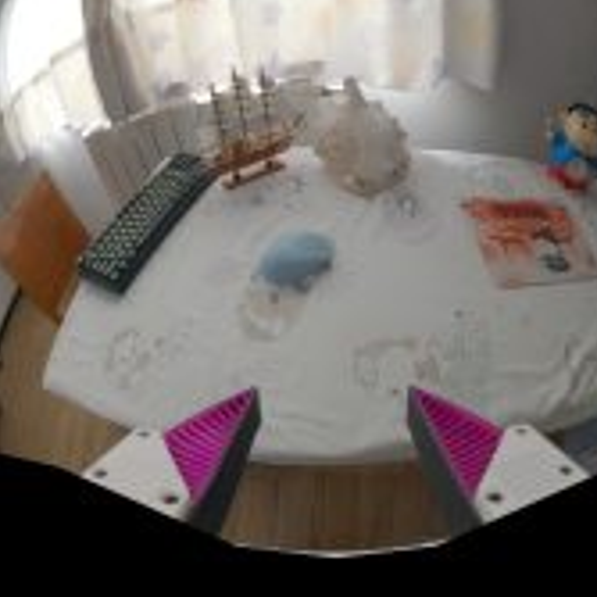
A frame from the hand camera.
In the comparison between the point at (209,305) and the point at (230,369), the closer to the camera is the point at (230,369).
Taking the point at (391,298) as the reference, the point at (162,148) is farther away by 17.0 inches.
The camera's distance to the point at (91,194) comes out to 43.1 inches.
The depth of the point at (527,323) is 13.2 inches.
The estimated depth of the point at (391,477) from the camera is 34.9 inches.
